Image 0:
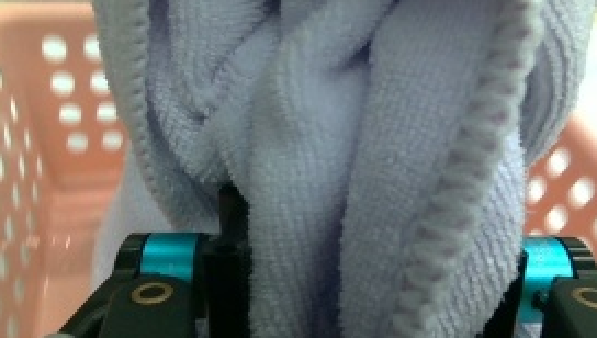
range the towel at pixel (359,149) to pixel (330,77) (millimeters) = 12
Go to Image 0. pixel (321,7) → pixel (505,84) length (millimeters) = 30
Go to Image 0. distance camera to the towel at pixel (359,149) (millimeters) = 67
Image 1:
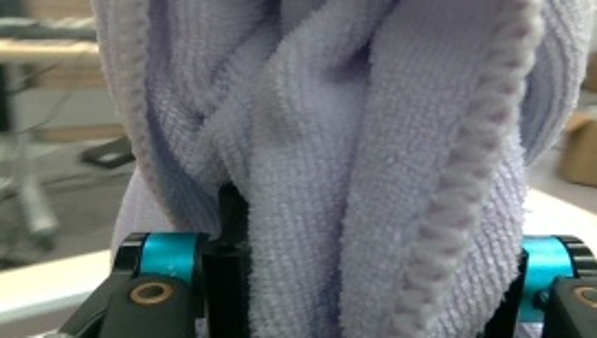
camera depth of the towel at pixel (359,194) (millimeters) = 68
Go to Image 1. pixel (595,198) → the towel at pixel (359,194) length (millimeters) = 2869
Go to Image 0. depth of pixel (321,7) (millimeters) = 74
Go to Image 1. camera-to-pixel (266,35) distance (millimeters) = 82
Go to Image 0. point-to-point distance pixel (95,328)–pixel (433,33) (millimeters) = 64
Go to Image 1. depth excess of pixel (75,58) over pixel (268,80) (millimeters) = 1293
